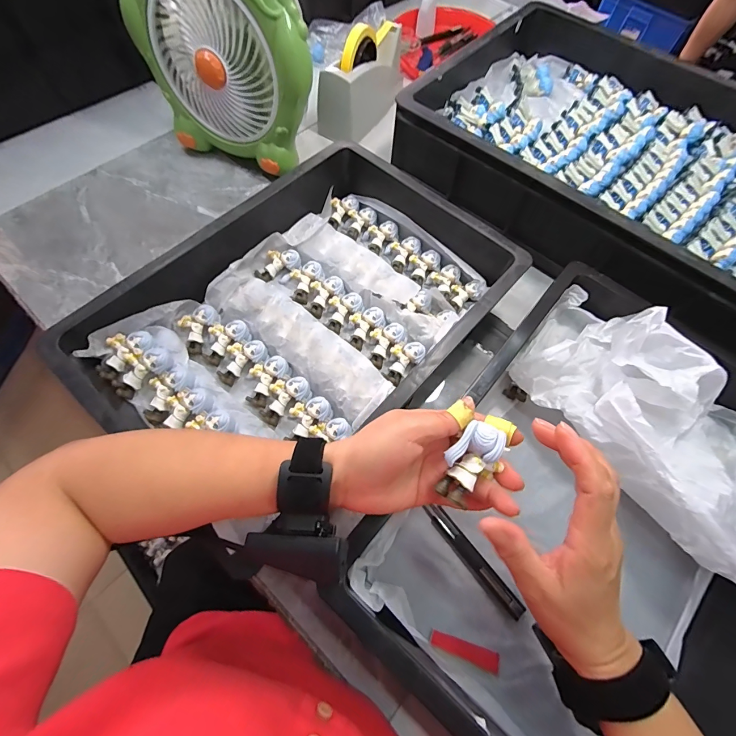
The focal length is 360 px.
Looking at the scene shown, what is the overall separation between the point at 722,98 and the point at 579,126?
0.764ft

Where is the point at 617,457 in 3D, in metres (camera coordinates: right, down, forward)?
(0.254, 0.091, 0.364)

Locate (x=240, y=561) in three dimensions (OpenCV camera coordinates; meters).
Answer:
(-0.098, 0.149, 0.276)

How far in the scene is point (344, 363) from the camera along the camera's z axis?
42.2 centimetres

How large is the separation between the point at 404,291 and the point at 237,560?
346 millimetres

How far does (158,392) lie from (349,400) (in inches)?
8.09

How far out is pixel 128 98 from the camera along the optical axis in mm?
739

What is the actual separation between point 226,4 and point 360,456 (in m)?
0.552

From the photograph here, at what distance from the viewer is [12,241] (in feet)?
1.890

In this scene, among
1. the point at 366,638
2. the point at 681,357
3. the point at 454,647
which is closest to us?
the point at 366,638

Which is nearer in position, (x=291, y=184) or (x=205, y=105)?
(x=291, y=184)

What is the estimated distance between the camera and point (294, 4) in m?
0.415

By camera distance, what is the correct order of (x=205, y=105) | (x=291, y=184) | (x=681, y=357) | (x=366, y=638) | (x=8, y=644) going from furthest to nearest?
(x=205, y=105) → (x=291, y=184) → (x=681, y=357) → (x=366, y=638) → (x=8, y=644)

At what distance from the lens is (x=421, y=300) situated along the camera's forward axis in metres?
0.465

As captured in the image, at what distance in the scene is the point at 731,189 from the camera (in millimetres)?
498

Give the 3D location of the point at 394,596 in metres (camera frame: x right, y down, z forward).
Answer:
(0.022, 0.194, 0.304)

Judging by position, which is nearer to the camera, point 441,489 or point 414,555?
point 441,489

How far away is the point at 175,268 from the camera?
0.416 meters

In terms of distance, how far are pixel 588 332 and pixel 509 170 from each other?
0.228 metres

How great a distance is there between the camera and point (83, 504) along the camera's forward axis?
0.766 feet

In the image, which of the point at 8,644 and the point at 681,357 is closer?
the point at 8,644

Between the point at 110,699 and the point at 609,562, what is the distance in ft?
0.968

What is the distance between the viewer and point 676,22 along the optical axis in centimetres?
150.8
